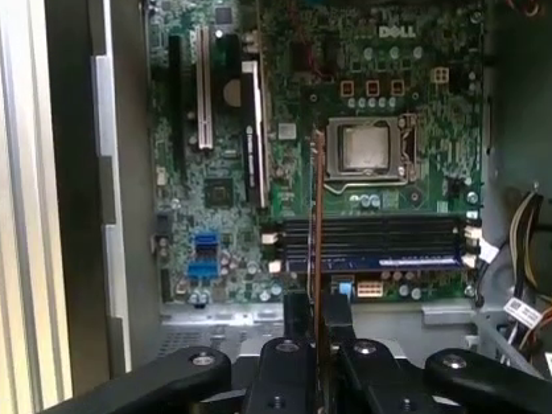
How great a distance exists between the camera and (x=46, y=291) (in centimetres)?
41.9

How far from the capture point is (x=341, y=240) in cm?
39.4

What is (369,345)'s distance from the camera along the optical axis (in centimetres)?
12.2

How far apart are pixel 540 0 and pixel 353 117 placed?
0.14 metres

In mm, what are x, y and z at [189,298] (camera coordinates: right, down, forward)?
(-66, 69, 404)

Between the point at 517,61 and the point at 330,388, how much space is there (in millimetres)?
297

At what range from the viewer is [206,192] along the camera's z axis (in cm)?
39.3

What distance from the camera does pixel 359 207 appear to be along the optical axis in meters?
0.40

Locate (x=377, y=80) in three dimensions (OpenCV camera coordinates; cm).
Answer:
(7.4, -9.3, 37.8)

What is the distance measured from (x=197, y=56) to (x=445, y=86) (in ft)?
0.60

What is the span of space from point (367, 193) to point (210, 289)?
14.1cm

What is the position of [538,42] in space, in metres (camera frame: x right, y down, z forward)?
(0.161, -0.100, 0.312)

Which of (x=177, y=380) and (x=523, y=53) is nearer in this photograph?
(x=177, y=380)

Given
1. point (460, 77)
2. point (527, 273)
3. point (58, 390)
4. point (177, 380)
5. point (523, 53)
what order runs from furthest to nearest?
1. point (58, 390)
2. point (527, 273)
3. point (460, 77)
4. point (523, 53)
5. point (177, 380)

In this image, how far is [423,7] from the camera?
36.9 centimetres

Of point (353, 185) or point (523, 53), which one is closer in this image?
point (523, 53)

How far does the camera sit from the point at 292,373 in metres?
0.10

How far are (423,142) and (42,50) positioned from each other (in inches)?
11.56

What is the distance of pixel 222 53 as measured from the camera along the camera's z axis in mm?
371

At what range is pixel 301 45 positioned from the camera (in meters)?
0.37

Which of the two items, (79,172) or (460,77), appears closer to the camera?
(79,172)

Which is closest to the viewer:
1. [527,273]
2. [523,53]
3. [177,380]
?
[177,380]

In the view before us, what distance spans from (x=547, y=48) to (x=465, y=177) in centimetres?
11.5
